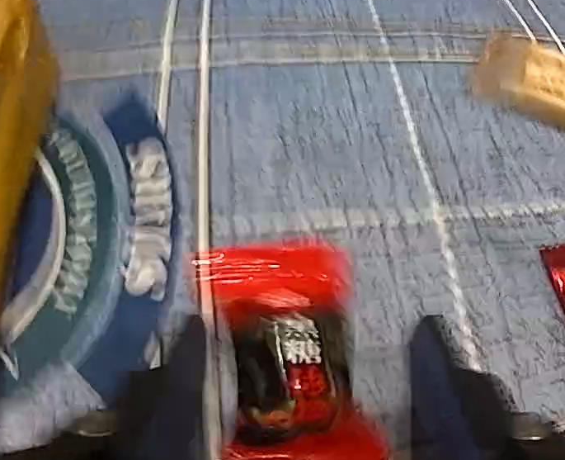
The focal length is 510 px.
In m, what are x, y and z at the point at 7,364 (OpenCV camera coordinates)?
(-0.074, 0.037, 0.120)

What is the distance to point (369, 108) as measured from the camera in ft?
0.544

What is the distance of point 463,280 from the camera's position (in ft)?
0.444

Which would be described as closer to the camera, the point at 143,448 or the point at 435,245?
the point at 143,448

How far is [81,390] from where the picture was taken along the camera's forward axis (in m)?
0.118

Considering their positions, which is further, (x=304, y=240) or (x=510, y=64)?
(x=510, y=64)

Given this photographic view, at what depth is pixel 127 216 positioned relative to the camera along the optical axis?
5.64 inches

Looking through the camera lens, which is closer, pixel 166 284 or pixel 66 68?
pixel 166 284

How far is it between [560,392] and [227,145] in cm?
12.3

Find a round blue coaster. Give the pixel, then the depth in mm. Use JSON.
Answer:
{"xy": [92, 236], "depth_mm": 140}

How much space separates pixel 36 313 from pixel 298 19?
0.143m

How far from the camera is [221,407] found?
118 mm

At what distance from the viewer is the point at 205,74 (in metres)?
0.172

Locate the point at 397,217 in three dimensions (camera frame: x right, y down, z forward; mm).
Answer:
(33, -3, 145)

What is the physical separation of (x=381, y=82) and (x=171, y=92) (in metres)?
0.074

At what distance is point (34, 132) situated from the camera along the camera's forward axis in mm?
148

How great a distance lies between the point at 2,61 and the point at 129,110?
0.050 meters

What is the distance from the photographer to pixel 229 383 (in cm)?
12.1
